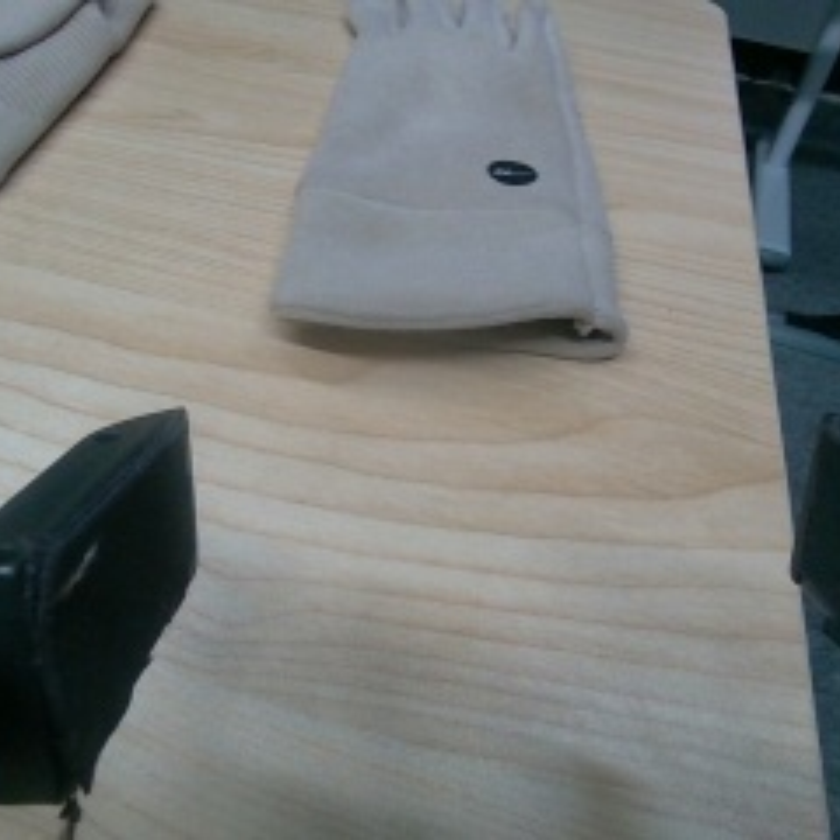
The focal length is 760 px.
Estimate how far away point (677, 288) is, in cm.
21.4
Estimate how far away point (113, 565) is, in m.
0.074
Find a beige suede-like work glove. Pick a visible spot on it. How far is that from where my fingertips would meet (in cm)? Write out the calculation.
Where the fingertips would meet: pixel (478, 463), depth ≈ 11.2 cm
Beige suede-like work glove: pixel (449, 225), depth ≈ 20.0 cm
Ahead = object depth − fingertip depth = 20.0 − 11.2 = 8.8 cm
Right of the fingertips ≈ -0.1 cm
Down from the fingertips ≈ -5.7 cm
Distance = √(ahead² + right² + down²) = √(8.8² + (-0.1)² + (-5.7)²) = 10.5 cm
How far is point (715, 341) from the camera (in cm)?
19.8
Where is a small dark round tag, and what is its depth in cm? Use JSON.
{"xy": [509, 173], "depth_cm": 22.2}
